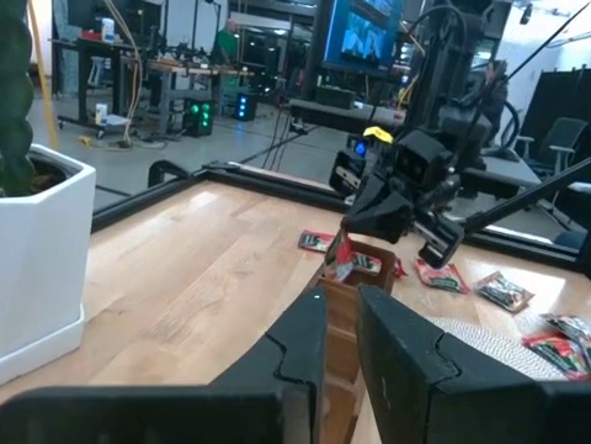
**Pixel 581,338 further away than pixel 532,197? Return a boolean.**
False

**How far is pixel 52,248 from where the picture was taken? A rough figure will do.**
Roughly 0.27 metres.

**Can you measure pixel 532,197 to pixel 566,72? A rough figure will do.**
Roughly 4.38 metres.

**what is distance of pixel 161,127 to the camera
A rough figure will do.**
Roughly 3.93 metres.

